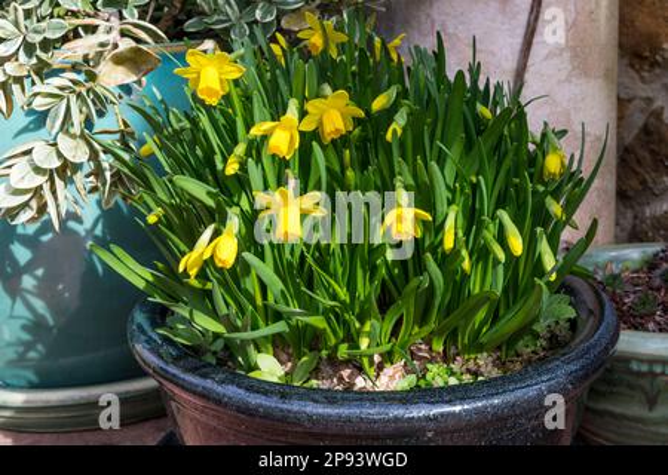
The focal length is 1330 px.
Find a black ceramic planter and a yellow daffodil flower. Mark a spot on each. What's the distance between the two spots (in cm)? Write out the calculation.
Black ceramic planter: pixel (379, 413), depth: about 100.3 cm
Yellow daffodil flower: pixel (288, 211), depth: about 104.7 cm
Difference across the image: about 16.9 cm
Depth difference = 104.7 - 100.3 = 4.4 cm
Straight-line distance = sqrt(difference across the image^2 + depth difference^2) = sqrt(16.9^2 + 4.4^2) = 17.5 cm
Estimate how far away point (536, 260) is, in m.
1.122
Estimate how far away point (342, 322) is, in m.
1.111
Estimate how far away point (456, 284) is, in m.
1.114
